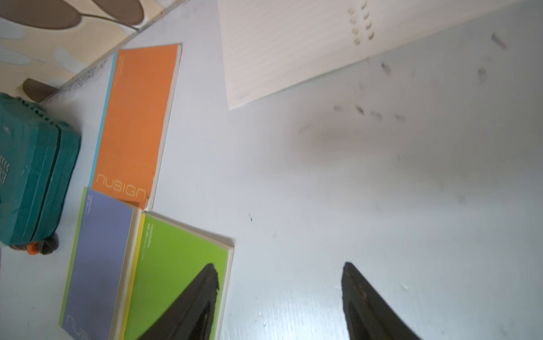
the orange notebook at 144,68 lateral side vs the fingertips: left
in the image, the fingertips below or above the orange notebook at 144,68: below
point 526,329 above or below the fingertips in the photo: below
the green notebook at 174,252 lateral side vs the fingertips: left
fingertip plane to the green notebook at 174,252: 10.0 cm
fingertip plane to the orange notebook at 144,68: 25.2 cm
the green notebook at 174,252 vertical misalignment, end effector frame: down 9.9 cm
